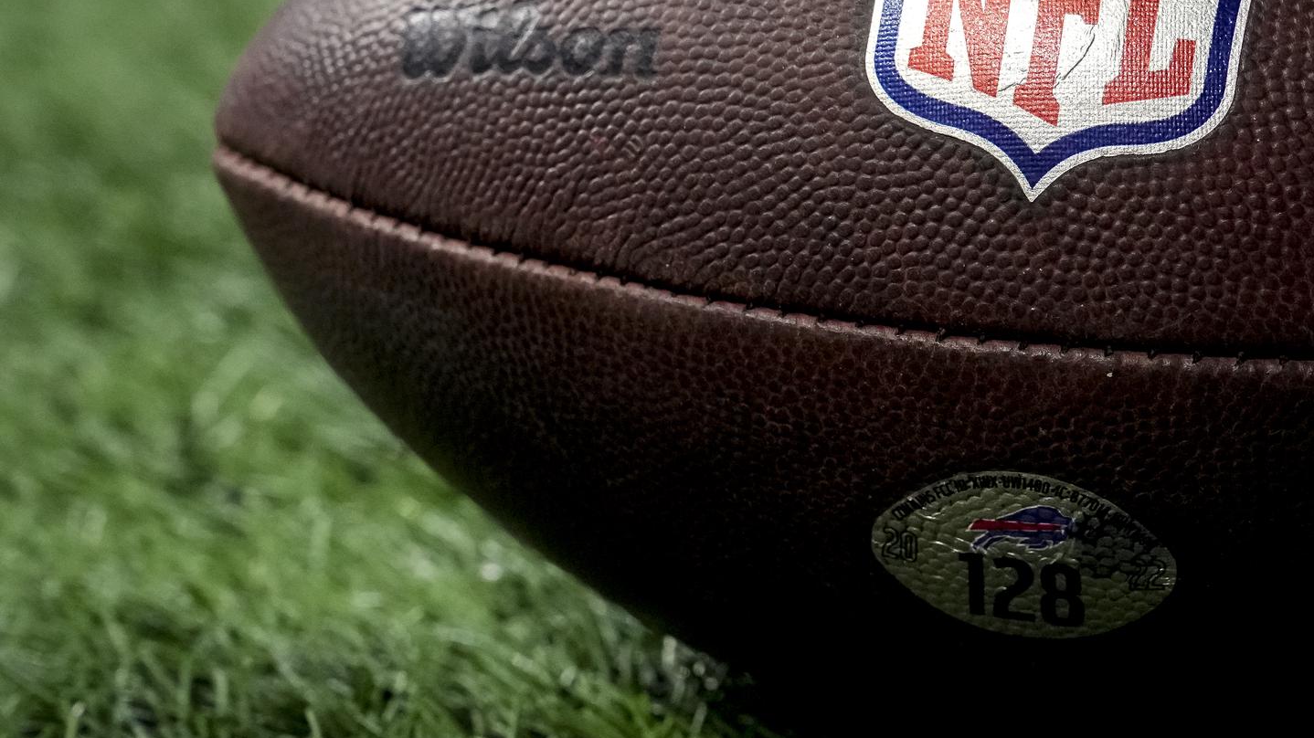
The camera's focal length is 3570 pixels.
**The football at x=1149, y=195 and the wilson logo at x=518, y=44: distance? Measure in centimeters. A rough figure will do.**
About 10 centimetres

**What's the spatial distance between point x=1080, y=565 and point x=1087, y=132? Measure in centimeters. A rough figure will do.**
About 6 centimetres

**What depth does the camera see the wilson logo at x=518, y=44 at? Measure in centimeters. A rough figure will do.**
About 54 centimetres

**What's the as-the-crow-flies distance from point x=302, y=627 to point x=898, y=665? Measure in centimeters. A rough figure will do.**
About 13 centimetres

